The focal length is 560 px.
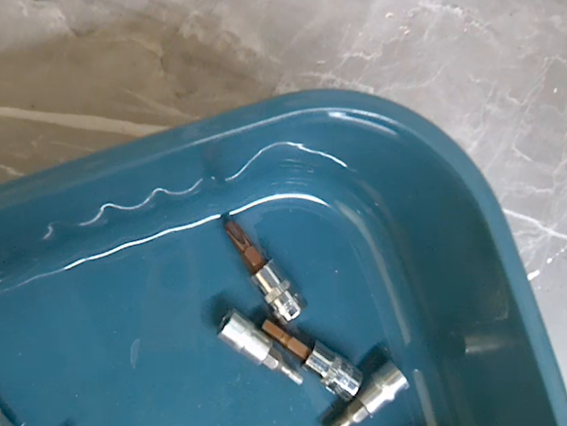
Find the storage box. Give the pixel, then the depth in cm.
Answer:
(474, 277), 16.3 cm

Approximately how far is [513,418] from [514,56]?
0.137m

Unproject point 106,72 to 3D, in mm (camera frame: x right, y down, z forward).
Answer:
(-65, -48, 202)

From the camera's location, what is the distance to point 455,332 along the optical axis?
18.3 centimetres

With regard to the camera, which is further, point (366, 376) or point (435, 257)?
point (366, 376)

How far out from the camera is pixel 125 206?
169 mm

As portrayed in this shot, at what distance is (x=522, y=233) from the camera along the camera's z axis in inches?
8.96

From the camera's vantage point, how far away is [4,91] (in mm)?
194

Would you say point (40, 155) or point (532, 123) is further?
point (532, 123)

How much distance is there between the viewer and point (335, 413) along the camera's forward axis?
20.1 centimetres

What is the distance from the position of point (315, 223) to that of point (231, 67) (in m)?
0.063

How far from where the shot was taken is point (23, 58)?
0.197 m

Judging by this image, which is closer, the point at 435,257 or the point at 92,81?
the point at 435,257

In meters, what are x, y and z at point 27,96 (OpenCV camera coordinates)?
(-0.092, -0.039, 0.196)

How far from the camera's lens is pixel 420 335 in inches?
8.02

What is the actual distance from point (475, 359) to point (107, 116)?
0.147 m

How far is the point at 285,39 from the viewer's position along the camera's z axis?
21.6cm
